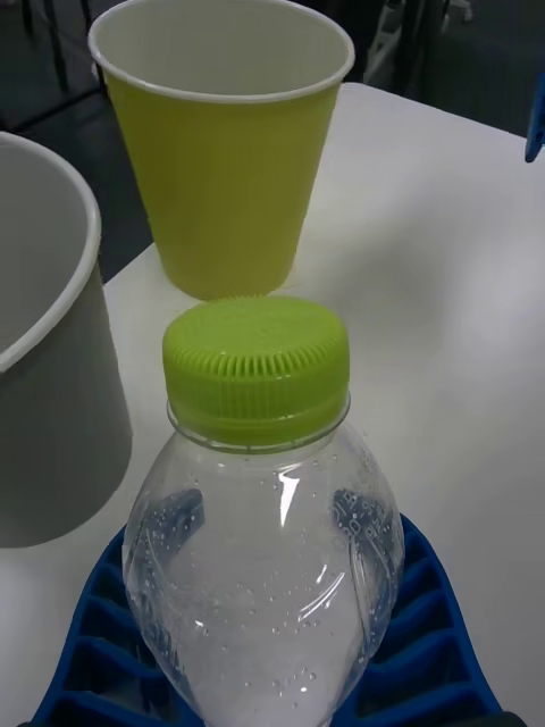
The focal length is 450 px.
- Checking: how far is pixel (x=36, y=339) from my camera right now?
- 17.8 centimeters
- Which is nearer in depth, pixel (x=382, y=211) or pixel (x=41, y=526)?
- Pixel (x=41, y=526)
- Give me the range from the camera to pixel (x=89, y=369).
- 24.1 centimeters
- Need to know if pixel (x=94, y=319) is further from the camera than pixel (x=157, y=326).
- No
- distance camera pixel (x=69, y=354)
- 21.5 centimeters
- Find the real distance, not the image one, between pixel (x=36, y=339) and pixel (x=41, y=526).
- 19.8 centimeters
